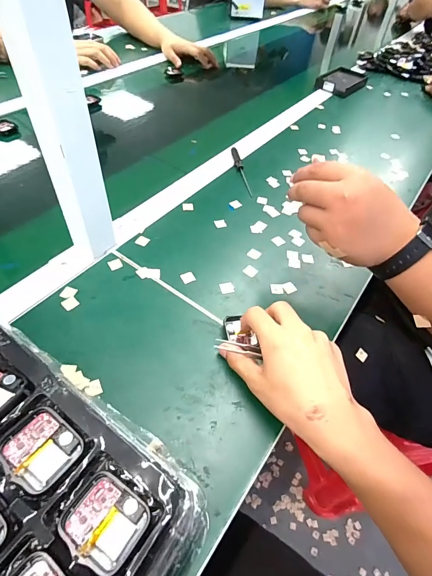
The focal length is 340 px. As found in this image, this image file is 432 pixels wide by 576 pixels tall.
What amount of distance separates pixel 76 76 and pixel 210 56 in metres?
0.779

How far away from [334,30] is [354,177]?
1.922 metres

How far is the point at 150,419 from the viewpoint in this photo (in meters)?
0.318

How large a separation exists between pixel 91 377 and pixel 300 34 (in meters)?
1.929

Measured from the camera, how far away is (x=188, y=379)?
0.350 meters

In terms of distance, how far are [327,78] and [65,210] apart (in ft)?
2.653

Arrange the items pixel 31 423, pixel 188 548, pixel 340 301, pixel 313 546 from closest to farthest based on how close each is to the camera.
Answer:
pixel 31 423 → pixel 188 548 → pixel 340 301 → pixel 313 546

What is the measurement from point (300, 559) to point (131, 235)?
19.93 inches

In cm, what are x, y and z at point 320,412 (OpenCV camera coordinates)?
(8.7, 10.4, 27.9)

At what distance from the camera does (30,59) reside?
0.881 feet

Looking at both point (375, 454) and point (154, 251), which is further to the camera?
point (154, 251)

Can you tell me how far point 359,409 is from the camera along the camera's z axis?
29.4 centimetres

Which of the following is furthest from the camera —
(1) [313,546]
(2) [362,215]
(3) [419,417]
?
(1) [313,546]

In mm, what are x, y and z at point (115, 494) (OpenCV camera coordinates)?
(-58, 120, 195)

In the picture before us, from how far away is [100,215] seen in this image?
40.0 centimetres

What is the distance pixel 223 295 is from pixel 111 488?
0.259 m

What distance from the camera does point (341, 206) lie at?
1.057 feet

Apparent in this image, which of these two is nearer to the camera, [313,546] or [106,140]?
[313,546]

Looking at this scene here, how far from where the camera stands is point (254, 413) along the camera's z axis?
330 mm

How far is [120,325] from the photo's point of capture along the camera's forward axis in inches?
15.21

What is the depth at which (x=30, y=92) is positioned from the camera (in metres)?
0.292

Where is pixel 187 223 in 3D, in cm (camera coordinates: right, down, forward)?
(-4.2, -9.6, 49.7)

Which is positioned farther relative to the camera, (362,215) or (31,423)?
(362,215)
